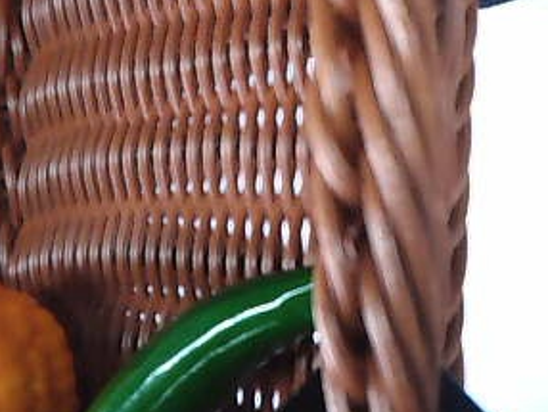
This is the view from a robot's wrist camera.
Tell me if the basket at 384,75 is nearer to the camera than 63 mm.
nope
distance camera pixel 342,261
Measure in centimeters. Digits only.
9.7
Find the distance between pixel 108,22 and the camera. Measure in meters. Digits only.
0.221
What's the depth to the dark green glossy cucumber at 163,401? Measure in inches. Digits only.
6.0
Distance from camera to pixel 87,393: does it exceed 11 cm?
yep
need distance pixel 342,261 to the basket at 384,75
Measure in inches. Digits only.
0.8
